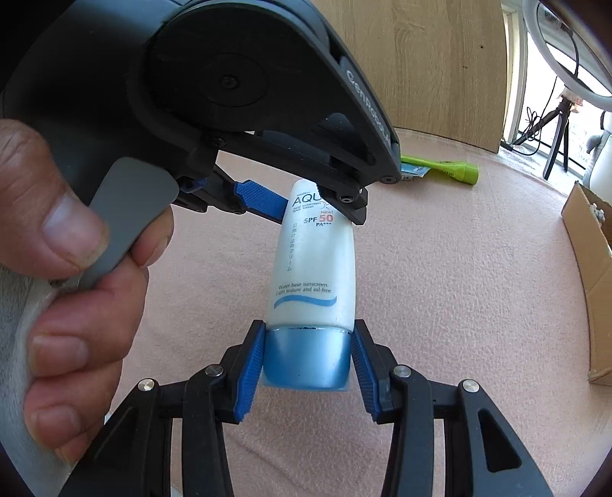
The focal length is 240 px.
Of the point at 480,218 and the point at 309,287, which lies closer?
the point at 309,287

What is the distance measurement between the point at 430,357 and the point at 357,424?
0.062 meters

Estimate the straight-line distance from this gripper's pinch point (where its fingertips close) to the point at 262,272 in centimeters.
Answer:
8.4

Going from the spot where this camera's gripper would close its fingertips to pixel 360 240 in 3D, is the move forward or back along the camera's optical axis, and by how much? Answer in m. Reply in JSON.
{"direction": "forward", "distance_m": 0.076}

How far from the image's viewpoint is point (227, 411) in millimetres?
61

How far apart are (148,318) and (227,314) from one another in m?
0.084

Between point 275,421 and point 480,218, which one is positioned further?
point 480,218

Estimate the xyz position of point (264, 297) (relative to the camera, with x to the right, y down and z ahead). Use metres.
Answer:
(-0.034, 0.027, 0.182)

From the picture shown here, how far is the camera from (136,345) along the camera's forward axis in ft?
0.526

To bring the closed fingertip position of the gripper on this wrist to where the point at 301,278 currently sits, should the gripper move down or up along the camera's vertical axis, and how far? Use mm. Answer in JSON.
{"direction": "up", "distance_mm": 30}

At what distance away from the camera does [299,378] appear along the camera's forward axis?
0.303ft

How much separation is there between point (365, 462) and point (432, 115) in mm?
461

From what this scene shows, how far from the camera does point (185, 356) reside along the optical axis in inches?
5.96

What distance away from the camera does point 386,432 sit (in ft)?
0.345

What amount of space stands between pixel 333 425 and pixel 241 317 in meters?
0.103

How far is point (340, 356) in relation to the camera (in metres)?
0.100

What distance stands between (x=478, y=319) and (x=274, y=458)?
0.547 ft

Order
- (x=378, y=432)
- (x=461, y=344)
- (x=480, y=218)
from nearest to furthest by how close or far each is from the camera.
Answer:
(x=378, y=432) < (x=461, y=344) < (x=480, y=218)

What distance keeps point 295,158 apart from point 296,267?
5.3 cm

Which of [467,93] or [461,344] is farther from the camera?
[467,93]

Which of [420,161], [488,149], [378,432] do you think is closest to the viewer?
[378,432]

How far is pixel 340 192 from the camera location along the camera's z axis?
9.8 cm

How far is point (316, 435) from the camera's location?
11.0cm

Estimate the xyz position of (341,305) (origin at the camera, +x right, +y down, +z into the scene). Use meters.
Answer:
(0.016, 0.019, 0.106)

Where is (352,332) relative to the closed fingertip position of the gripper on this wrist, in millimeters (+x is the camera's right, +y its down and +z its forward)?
(20, -4, -22)

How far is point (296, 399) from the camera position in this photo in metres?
0.126

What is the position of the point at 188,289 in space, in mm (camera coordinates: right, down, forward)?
(-108, 24, 195)
